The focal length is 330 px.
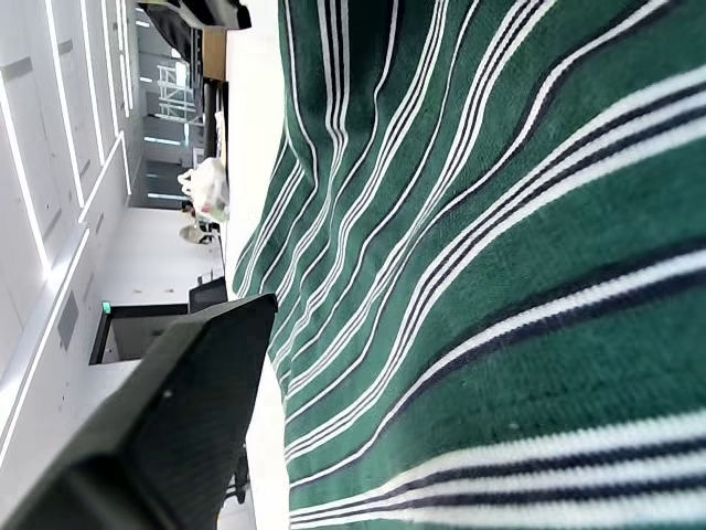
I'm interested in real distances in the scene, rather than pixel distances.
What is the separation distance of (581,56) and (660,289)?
0.184 feet

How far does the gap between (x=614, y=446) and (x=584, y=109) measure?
77 mm

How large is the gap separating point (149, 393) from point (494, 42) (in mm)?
118

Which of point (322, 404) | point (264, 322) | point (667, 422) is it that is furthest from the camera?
point (322, 404)

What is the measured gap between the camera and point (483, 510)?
0.09 metres

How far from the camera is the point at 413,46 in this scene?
0.12 m

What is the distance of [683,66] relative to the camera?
64mm

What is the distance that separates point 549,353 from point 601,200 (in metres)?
0.04

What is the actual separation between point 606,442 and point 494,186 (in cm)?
6.7

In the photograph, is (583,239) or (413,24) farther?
(413,24)

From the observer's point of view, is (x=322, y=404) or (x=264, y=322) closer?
(x=264, y=322)

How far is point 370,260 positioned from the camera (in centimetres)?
15.3

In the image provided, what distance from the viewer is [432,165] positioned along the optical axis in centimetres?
11.7

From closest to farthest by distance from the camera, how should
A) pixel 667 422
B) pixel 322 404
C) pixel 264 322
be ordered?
1. pixel 667 422
2. pixel 264 322
3. pixel 322 404

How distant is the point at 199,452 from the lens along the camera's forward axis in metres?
0.07

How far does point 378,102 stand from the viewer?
14.6 centimetres

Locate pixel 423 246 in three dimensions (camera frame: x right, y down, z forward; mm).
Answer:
(20, -13, 116)

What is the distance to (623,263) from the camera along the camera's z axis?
0.07m

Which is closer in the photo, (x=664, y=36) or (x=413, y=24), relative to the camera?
(x=664, y=36)

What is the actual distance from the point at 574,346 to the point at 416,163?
0.269 ft

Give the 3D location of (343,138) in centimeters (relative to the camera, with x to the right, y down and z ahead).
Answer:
(-1.1, -7.4, 17.1)

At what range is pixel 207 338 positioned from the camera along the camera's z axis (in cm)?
6.9

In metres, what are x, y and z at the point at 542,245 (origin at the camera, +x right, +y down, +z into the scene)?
(0.044, -0.009, 0.083)
